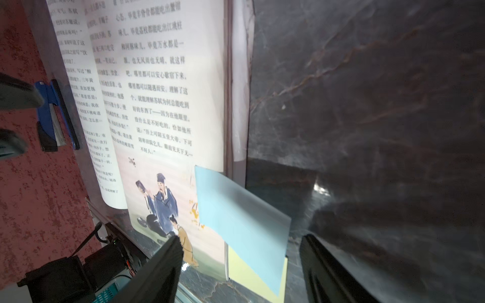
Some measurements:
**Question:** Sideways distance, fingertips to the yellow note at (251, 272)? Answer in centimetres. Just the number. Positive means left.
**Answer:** -1.0

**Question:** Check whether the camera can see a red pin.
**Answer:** no

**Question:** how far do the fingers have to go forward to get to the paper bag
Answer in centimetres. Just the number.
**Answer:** can't see any paper bag

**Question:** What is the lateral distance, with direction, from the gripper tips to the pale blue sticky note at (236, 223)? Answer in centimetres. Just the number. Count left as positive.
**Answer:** +0.3

